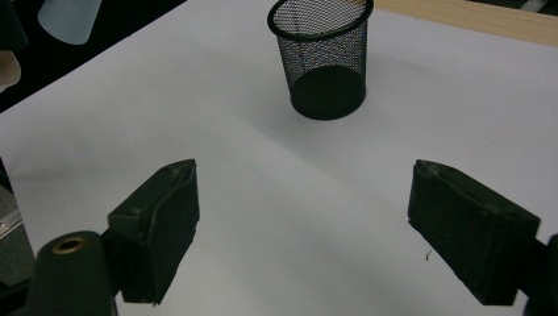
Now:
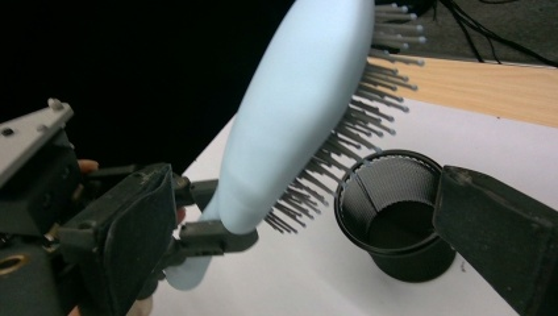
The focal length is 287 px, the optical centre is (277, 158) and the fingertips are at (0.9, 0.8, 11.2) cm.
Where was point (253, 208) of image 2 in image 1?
out of view
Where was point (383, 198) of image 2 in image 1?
[312, 59]
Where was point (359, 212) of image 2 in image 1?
[288, 65]
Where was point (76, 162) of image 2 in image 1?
out of view
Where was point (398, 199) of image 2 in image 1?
[325, 63]
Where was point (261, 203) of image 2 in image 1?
out of view
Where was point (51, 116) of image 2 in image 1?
out of view
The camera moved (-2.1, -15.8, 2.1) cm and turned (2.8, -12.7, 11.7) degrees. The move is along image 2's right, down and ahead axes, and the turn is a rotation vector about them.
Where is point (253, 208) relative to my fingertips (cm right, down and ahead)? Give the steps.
In image 1: out of view, so can't triangulate
Depth ≈ 12.1 cm
Right of the camera = (x − centre x) × depth ÷ focal length = (253 − 277) × 12.1 ÷ 287 = -1.0 cm
Down from the camera = (y − centre y) × depth ÷ focal length = (208 − 158) × 12.1 ÷ 287 = 2.1 cm
Offset = (right, down, depth) − fingertips = (-1.0, 2.1, 12.1) − (0.9, 0.8, 11.2) = (-1.9, 1.3, 0.9) cm
Between the fingers? maybe
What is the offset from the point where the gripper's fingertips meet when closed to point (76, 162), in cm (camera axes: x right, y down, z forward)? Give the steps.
In image 1: out of view, so can't triangulate
Depth ≈ 17.0 cm
Right of the camera = (x − centre x) × depth ÷ focal length = (76 − 277) × 17.0 ÷ 287 = -11.9 cm
Down from the camera = (y − centre y) × depth ÷ focal length = (162 − 158) × 17.0 ÷ 287 = 0.2 cm
Offset = (right, down, depth) − fingertips = (-11.9, 0.2, 17.0) − (0.9, 0.8, 11.2) = (-12.8, -0.6, 5.8) cm
Between the fingers? no
